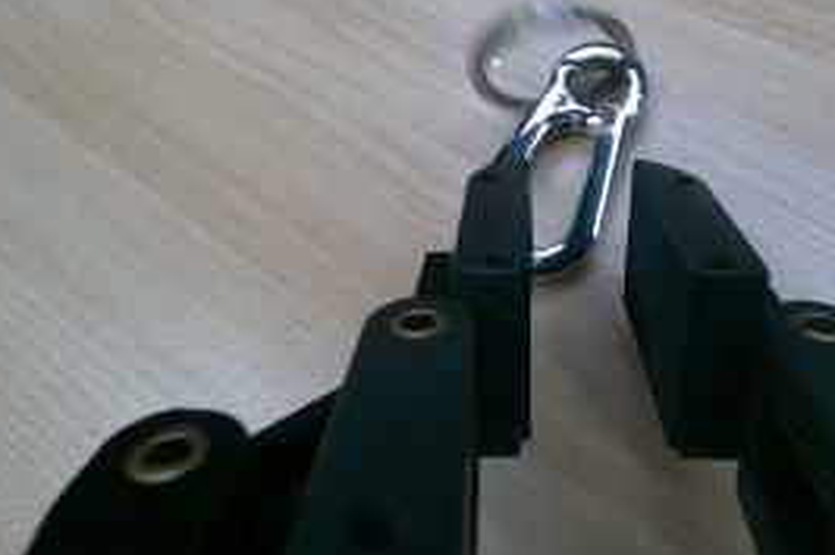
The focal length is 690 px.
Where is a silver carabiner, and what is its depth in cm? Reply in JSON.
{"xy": [594, 92], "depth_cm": 13.1}
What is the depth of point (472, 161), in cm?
13.4
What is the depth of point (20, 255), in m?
0.14
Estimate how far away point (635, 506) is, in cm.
10.3
